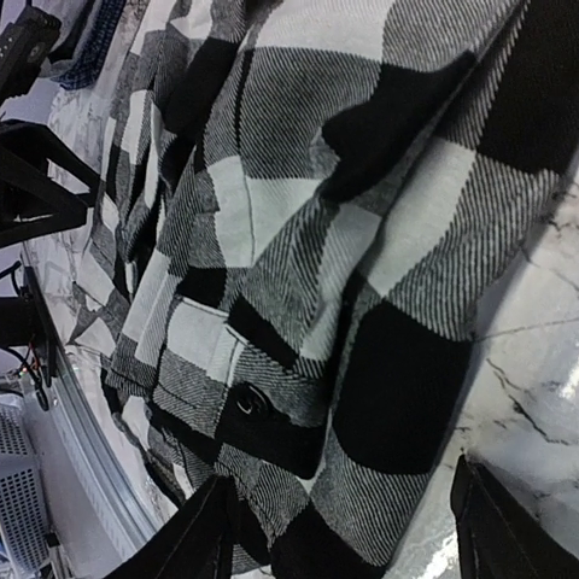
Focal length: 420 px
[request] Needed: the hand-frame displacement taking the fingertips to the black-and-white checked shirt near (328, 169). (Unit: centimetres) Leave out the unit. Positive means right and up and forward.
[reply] (-0.3, 7.0, 3.7)
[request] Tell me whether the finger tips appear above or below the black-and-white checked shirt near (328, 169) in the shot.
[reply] below
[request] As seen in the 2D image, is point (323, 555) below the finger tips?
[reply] yes
